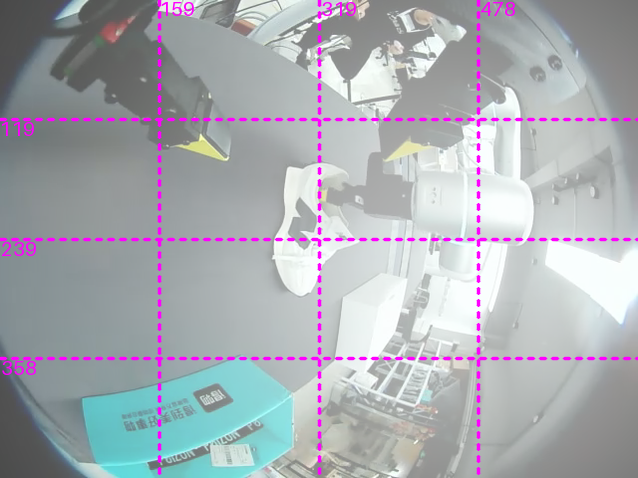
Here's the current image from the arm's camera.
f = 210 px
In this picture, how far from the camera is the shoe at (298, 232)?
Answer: 0.41 m
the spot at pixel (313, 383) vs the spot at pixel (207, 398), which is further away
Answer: the spot at pixel (313, 383)
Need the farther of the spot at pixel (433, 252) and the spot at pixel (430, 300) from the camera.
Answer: the spot at pixel (430, 300)
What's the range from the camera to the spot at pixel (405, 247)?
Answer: 1.36 m
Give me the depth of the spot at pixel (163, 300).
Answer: 0.27 m
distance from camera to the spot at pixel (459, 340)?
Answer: 3.52 m
